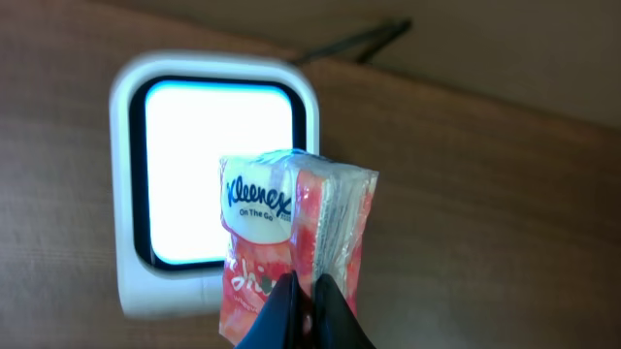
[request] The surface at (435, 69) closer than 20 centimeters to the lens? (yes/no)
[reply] No.
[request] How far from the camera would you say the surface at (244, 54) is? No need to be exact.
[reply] Around 24 centimeters.
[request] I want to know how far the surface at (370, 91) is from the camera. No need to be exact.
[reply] Around 26 centimeters.
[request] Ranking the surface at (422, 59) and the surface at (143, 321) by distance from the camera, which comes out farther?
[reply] The surface at (422, 59).
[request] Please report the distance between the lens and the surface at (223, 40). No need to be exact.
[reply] Around 24 centimeters.
